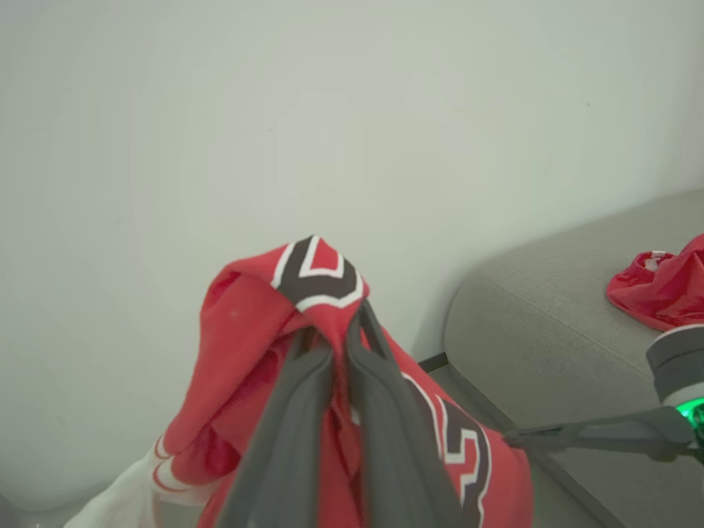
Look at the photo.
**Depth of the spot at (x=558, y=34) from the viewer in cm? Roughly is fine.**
Approx. 59cm.

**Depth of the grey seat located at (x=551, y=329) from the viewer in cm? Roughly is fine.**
Approx. 56cm.

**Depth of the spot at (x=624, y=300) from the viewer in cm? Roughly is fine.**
Approx. 51cm.

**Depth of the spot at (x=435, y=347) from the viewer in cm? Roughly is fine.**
Approx. 86cm.

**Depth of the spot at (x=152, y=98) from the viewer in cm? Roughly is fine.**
Approx. 38cm.

